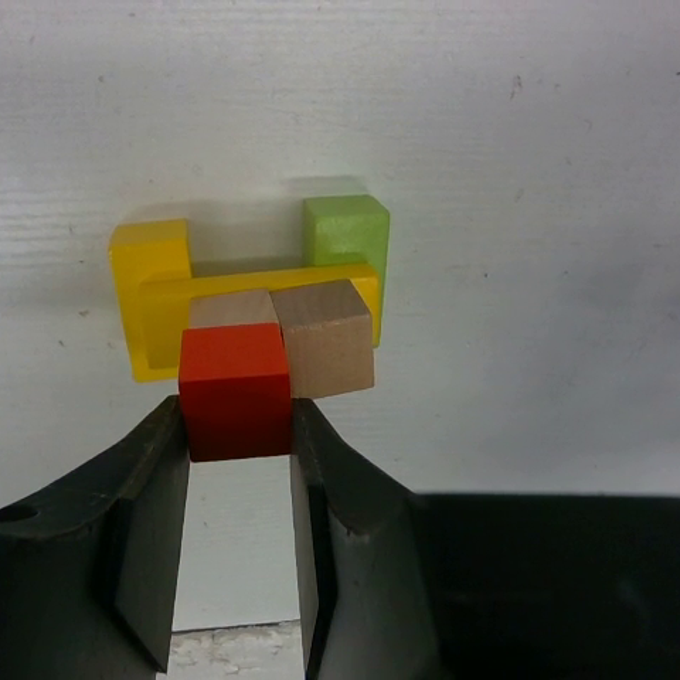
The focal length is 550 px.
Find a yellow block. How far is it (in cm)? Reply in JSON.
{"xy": [163, 298], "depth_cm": 17.0}
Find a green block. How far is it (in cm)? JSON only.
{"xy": [346, 227], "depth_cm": 17.7}
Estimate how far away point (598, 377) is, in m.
0.261
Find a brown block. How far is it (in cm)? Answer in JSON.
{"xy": [323, 318], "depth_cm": 15.2}
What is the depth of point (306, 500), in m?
0.083
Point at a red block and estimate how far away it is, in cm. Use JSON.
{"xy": [233, 371], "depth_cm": 12.8}
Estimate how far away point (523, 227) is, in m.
0.212
